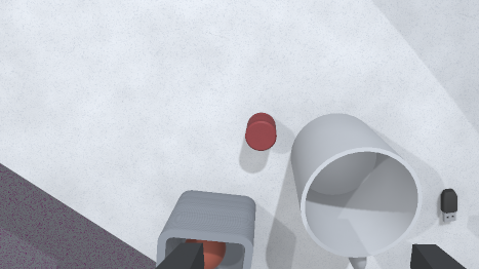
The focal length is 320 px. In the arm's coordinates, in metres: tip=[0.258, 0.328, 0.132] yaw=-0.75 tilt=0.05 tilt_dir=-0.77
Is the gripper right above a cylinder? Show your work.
Cylinder: pixel (261, 131)
Where the gripper would land: (283, 126)
Gap right in the image ≈ -0.021 m
Gap up in the image ≈ 0.005 m
Image right, in the arm's axes = (cos(yaw), sin(yaw)) = (cos(-0.75), sin(-0.75)) = (0.732, -0.682)
Image up, in the arm's axes = (-sin(yaw), cos(yaw)) = (0.682, 0.732)
Move = gap right × image right + gap up × image up = -0.021 × (0.732, -0.682) + 0.005 × (0.682, 0.732) = (-0.012, 0.018) m
Goal = tip + move = (0.258, 0.328) + (-0.012, 0.018) = (0.246, 0.346) m
Distance to move = √((-0.012)² + 0.018²) = 0.022 m
Lined up (within 0.02 m)? 0.022 ≥ 0.02, so no
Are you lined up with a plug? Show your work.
Plug: pixel (448, 204)
Where the gripper would land: (283, 126)
Gap right in the image ≈ 0.165 m
Gap up in the image ≈ -0.080 m
Image right, in the arm's axes = (cos(yaw), sin(yaw)) = (cos(-0.75), sin(-0.75)) = (0.732, -0.682)
Image up, in the arm's axes = (-sin(yaw), cos(yaw)) = (0.682, 0.732)
Move = gap right × image right + gap up × image up = 0.165 × (0.732, -0.682) + (-0.080) × (0.682, 0.732) = (0.066, -0.171) m
Goal = tip + move = (0.258, 0.328) + (0.066, -0.171) = (0.324, 0.157) m
Distance to move = √(0.066² + (-0.171)²) = 0.183 m
Lined up (within 0.02 m)? 0.183 ≥ 0.02, so no
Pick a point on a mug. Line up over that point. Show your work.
Mug: pixel (353, 188)
Where the gripper would land: (283, 126)
Gap right in the image ≈ 0.069 m
Gap up in the image ≈ -0.063 m
Image right, in the arm's axes = (cos(yaw), sin(yaw)) = (cos(-0.75), sin(-0.75)) = (0.732, -0.682)
Image up, in the arm's axes = (-sin(yaw), cos(yaw)) = (0.682, 0.732)
Move = gap right × image right + gap up × image up = 0.069 × (0.732, -0.682) + (-0.063) × (0.682, 0.732) = (0.008, -0.093) m
Goal = tip + move = (0.258, 0.328) + (0.008, -0.093) = (0.266, 0.235) m
Distance to move = √(0.008² + (-0.093)²) = 0.093 m
Lined up before moving (within 0.02 m)? 0.093 ≥ 0.02, so no
